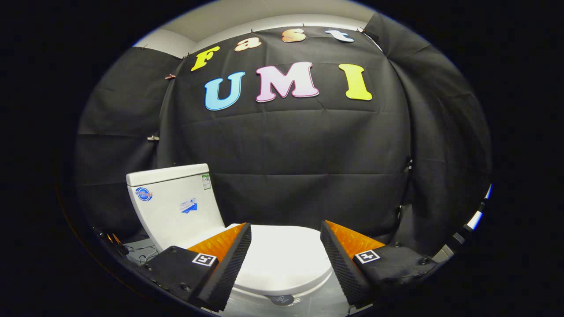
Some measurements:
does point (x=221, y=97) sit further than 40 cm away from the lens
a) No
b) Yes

b

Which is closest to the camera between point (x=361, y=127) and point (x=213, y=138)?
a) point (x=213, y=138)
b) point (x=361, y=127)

b

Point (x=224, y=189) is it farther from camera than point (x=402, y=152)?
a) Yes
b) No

a

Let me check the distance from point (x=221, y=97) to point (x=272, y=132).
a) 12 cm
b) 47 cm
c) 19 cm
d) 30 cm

b

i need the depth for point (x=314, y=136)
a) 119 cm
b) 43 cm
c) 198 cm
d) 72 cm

d

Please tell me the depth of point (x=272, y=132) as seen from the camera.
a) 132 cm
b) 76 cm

b

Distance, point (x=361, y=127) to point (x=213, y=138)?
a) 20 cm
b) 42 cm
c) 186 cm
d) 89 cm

d

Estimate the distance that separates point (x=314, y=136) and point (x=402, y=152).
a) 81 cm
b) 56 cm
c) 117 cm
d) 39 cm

b

